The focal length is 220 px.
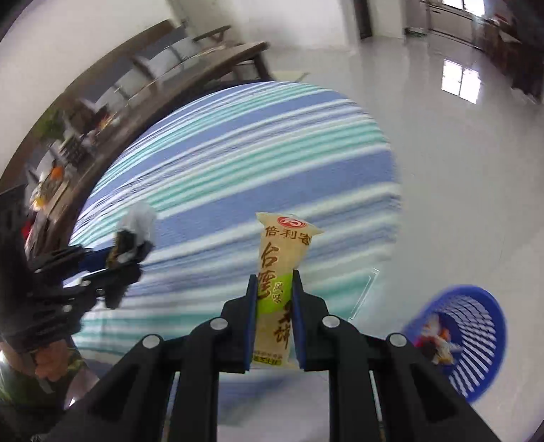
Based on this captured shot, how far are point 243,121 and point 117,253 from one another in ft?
1.02

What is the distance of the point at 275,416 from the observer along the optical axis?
4.84 inches

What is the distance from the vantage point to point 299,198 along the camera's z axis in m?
0.24

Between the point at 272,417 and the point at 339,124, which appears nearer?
the point at 272,417

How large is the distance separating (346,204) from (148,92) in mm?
1052

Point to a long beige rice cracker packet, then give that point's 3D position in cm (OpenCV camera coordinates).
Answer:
[282, 250], at (0.6, 1.6, 12.2)

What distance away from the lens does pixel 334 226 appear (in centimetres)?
20.5

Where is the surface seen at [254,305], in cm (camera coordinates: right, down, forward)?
(-0.8, 3.8, 9.2)

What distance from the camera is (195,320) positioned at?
0.19 metres

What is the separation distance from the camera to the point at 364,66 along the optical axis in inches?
54.58

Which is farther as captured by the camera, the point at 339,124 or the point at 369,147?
the point at 339,124

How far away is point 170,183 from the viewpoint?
1.071 feet

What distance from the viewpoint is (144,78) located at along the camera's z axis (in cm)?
146.2

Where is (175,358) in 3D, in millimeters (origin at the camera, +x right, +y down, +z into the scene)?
(-36, 50, 63)

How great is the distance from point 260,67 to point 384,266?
0.95 m

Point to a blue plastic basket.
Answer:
(475, 349)

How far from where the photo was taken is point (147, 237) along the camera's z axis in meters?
0.17

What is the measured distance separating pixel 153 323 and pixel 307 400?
0.578 feet

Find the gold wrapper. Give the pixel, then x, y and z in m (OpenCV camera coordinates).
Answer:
[129,238], at (-0.117, 0.014, 0.152)

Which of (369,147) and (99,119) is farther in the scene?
(99,119)
